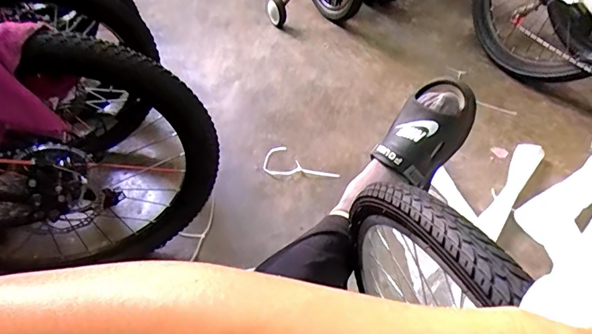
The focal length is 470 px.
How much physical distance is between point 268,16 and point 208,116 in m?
1.07

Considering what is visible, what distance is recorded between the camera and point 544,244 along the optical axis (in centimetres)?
94.3

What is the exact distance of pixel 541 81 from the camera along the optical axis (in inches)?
55.90

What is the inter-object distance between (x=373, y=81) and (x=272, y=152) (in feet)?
1.53

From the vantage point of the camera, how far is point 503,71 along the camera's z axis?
4.850ft

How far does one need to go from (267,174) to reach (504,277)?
899 millimetres

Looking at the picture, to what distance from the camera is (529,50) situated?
1452 mm

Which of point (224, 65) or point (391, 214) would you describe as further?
point (224, 65)

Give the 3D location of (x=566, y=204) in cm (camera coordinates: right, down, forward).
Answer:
(58.8, 8.1, 101.3)

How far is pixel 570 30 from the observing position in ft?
4.55

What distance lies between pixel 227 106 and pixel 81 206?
2.219 ft

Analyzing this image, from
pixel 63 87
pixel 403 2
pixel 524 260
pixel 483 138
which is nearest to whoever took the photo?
pixel 63 87

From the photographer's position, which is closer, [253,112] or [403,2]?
[253,112]

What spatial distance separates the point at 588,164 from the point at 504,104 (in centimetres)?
34.1

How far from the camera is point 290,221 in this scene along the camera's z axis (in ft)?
3.51

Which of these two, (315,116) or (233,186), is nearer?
(233,186)

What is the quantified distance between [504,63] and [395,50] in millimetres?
359

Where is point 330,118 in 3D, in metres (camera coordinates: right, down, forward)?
(0.100, -0.140, 1.342)

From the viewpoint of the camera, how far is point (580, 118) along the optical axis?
1328mm

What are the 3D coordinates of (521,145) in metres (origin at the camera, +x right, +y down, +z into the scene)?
(0.577, -0.054, 1.193)

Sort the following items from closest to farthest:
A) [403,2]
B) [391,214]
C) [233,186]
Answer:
[391,214] < [233,186] < [403,2]

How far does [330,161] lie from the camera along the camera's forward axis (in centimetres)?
122.7

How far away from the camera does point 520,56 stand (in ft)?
4.83
